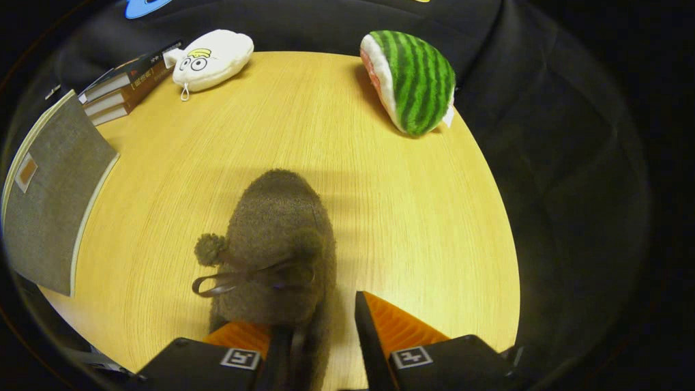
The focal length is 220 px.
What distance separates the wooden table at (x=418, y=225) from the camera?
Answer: 0.234 metres.
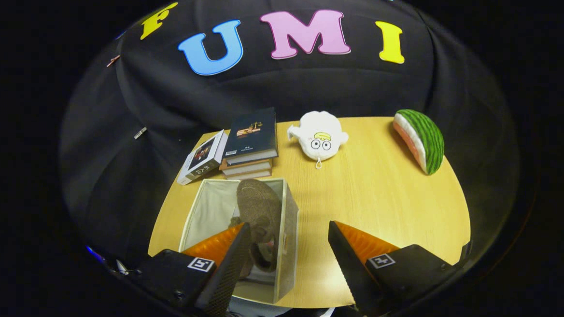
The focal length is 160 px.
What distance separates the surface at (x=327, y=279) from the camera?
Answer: 0.247 metres.
